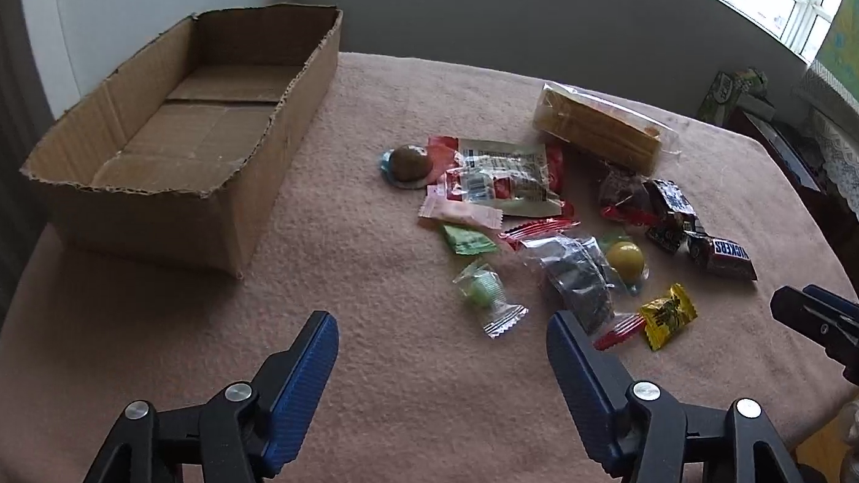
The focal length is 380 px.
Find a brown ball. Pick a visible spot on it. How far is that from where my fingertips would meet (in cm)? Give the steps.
Where the fingertips would meet: at (442, 316), depth ~ 13.1 cm
Brown ball: at (410, 162), depth ~ 24.6 cm
Ahead = object depth - fingertip depth = 24.6 - 13.1 = 11.5 cm
Right of the fingertips ~ -2.1 cm
Down from the fingertips ~ -7.1 cm
Distance = sqrt(ahead**2 + right**2 + down**2) = sqrt(11.5**2 + (-2.1)**2 + (-7.1)**2) = 13.7 cm
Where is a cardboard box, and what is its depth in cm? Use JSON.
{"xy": [168, 166], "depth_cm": 21.0}
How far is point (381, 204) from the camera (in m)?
0.230
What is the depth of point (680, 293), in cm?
20.8
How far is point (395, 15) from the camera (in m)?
0.744
